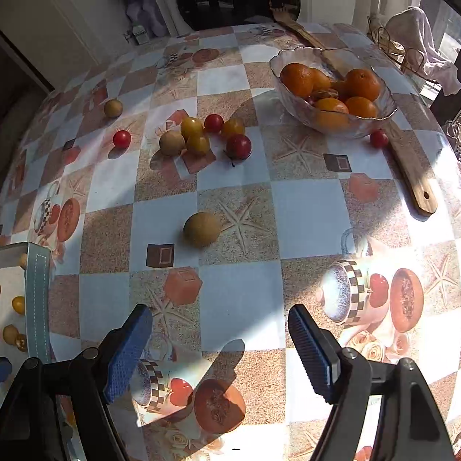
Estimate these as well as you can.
Query: Measured side to side, is the lone brown fruit at (x=201, y=228) larger than 1.5cm?
Result: Yes.
Query: Distance from the lone brown fruit at (x=201, y=228) to the worktop at (x=239, y=292)? (Unit: cm)
Result: ~5.5cm
